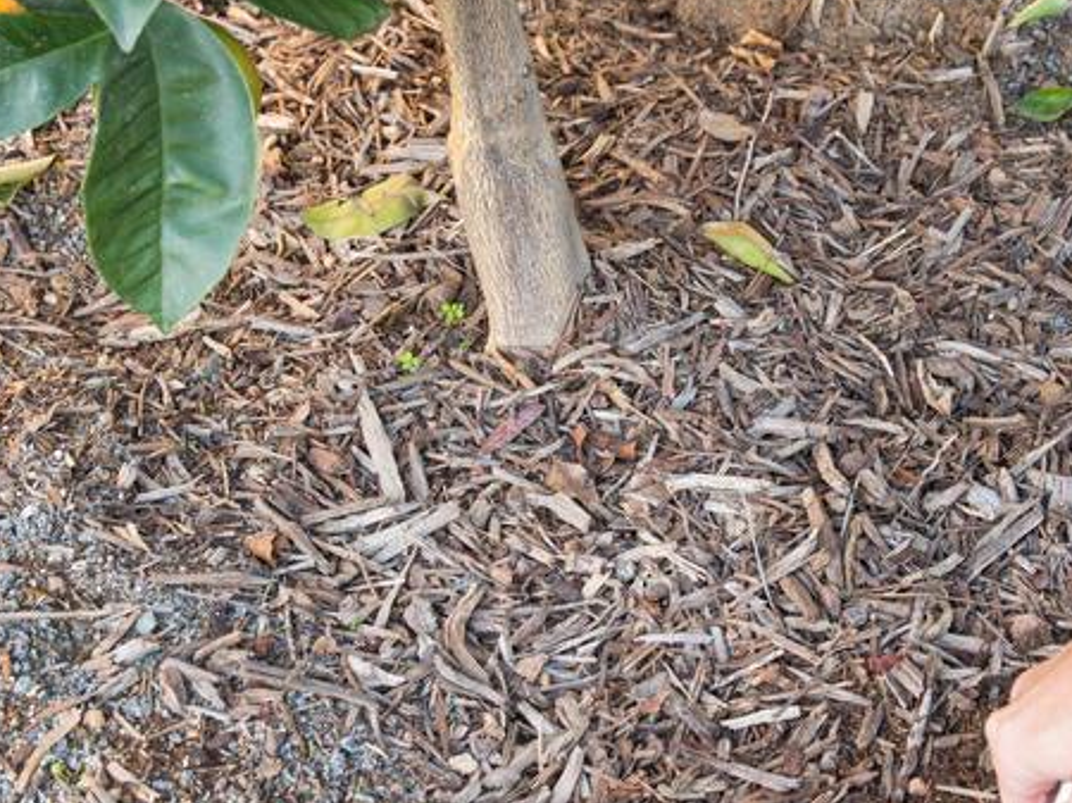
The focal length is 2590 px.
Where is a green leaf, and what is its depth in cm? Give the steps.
Position in the image: (170, 167)
Edge pixels: (158, 325), (184, 13)
Apparent size = sqrt((184 - 158)^2 + (325 - 13)^2) = 313 px
True size: about 10.2 cm
Distance from the camera = focal length * true size / apparent size = 2590 * 10.2 / 313 = 84.4 cm
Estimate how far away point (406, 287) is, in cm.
125.6
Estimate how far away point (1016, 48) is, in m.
1.345
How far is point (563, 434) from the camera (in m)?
1.195
